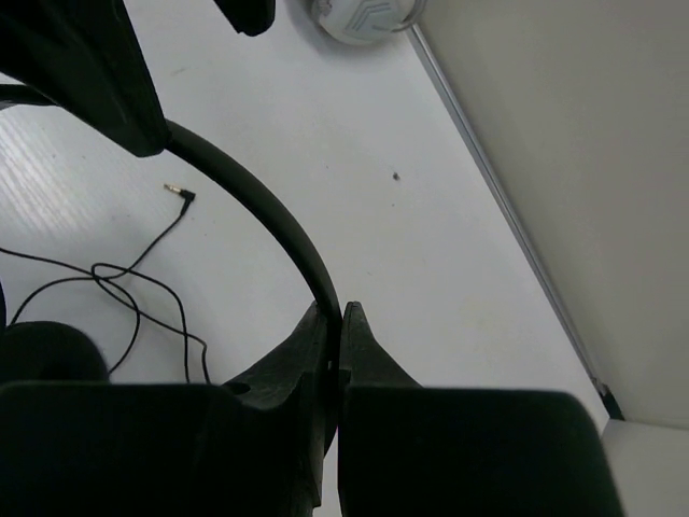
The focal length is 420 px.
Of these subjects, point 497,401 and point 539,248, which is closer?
point 497,401

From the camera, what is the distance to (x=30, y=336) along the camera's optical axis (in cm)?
16.9

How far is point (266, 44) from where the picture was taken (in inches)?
18.02

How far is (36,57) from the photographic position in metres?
0.086

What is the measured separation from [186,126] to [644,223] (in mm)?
549

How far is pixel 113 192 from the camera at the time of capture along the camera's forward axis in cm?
35.9

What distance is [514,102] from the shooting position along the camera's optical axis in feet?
1.879

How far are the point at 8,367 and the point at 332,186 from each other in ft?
1.159

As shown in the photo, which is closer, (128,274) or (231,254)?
(128,274)

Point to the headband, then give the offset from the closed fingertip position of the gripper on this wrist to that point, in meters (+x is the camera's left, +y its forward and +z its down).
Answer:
(258, 206), offset (0.020, -0.035, -0.032)

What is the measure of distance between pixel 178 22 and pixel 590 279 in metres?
0.627

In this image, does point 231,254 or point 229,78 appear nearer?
point 231,254

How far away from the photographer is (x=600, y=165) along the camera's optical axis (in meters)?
0.533

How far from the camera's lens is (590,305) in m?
0.650

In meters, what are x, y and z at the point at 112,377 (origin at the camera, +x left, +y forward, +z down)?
(0.195, 0.338, 0.098)

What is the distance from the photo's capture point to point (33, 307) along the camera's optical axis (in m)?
0.318

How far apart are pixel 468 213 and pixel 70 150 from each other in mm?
460

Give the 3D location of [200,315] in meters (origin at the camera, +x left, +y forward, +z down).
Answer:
(0.138, 0.381, 0.054)
